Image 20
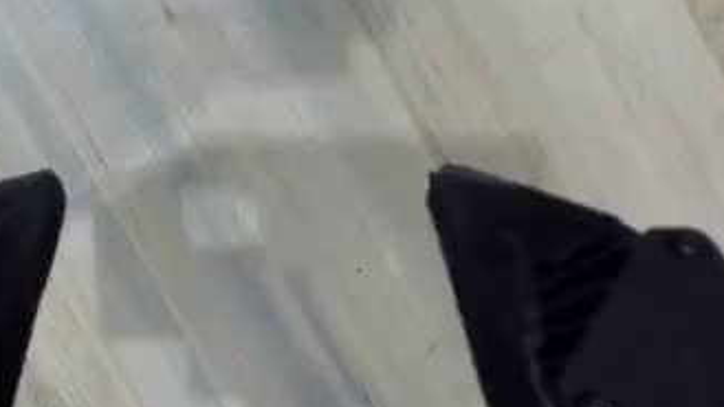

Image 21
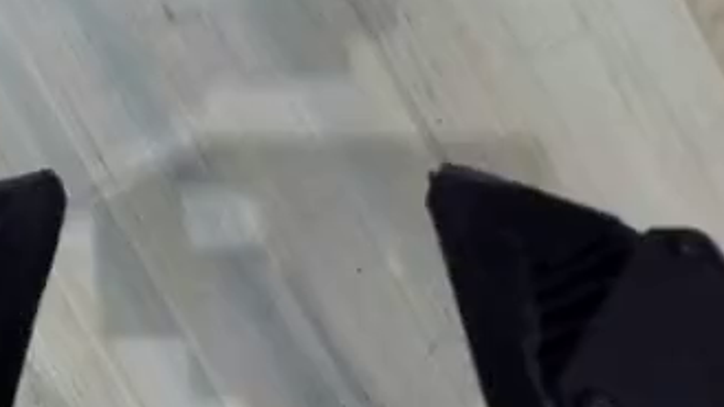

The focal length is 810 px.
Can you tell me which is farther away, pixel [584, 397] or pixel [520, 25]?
pixel [520, 25]
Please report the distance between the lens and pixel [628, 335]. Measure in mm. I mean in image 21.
approximately 122 millimetres
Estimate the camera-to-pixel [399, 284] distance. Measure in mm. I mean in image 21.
approximately 394 millimetres
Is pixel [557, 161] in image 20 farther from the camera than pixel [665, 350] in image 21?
yes
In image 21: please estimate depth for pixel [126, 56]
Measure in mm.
approximately 361 millimetres
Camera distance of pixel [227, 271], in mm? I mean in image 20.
approximately 383 millimetres
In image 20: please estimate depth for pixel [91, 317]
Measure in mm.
approximately 377 millimetres
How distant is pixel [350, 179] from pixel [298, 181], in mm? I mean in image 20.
approximately 25 millimetres
